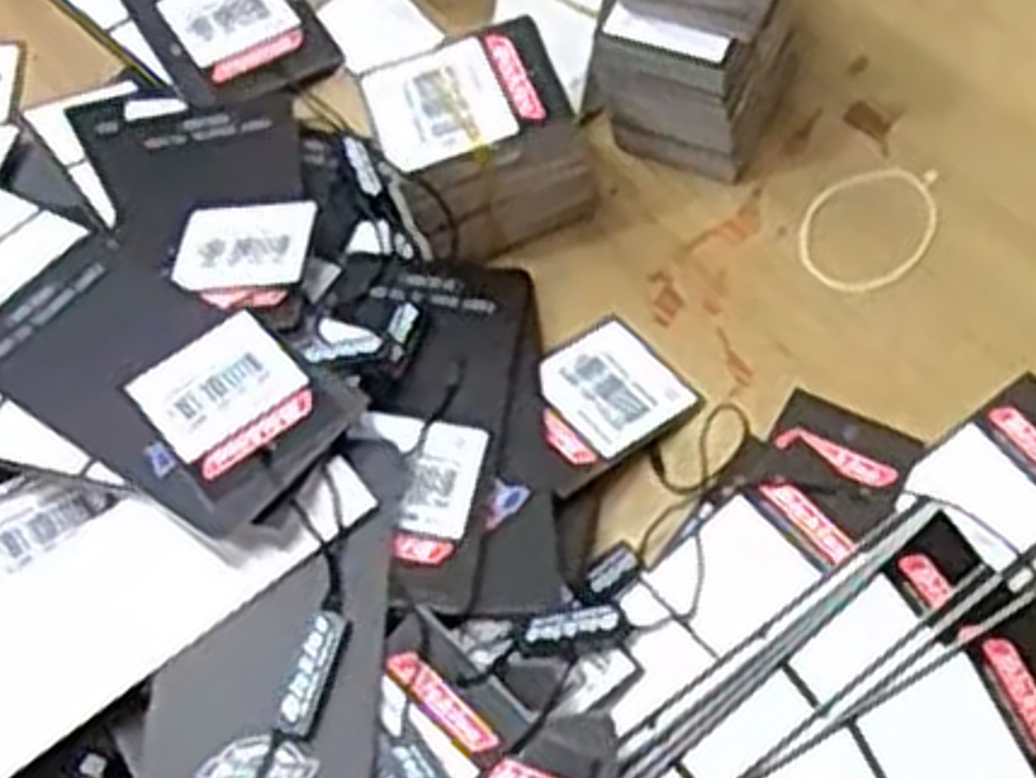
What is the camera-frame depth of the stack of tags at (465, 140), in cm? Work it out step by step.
Edges: (440, 41), (535, 242)
Physical size across the view ≈ 6.1 cm
Apparent size = √((535 - 440)² + (242 - 41)²) = 222 px
Focal length ≈ 1710 px
Distance = focal length · physical size / apparent size = 1710 · 6.1 / 222 = 47.0 cm
